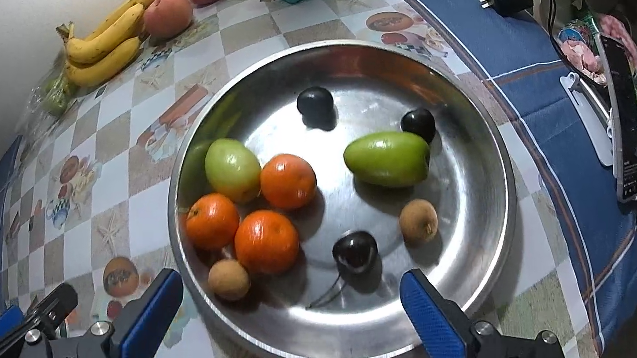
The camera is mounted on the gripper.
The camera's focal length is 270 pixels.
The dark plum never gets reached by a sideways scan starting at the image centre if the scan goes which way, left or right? left
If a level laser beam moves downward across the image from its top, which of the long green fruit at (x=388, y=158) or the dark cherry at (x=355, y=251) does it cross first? the long green fruit
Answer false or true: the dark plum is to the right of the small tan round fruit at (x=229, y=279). true
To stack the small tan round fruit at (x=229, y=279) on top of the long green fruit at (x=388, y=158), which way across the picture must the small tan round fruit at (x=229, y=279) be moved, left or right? right
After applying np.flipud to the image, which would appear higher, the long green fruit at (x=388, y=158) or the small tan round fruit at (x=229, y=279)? the small tan round fruit
